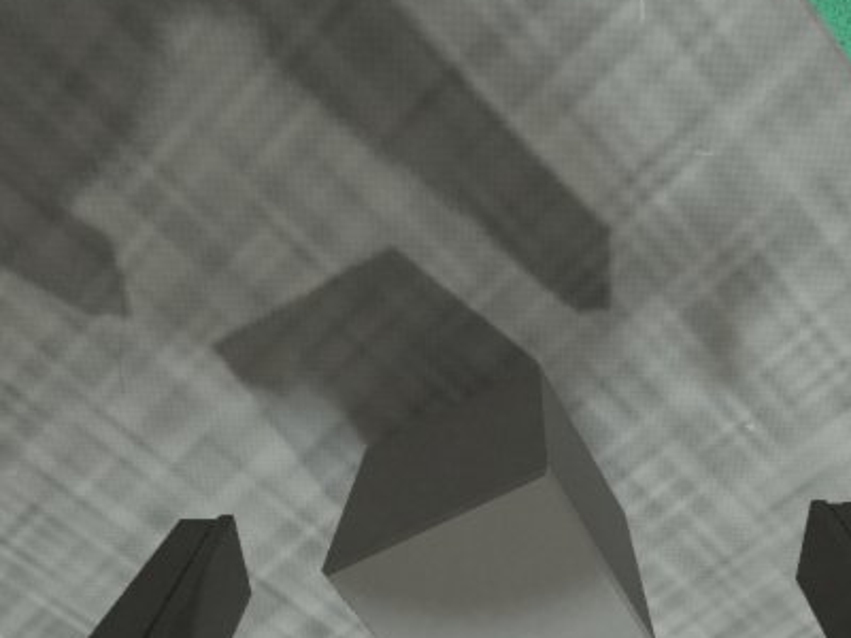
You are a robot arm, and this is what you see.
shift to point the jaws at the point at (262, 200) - Left: 5 cm, then up: 4 cm.
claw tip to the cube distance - 1 cm.
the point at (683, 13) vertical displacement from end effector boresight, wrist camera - Up: 7 cm.
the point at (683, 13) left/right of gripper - Right.
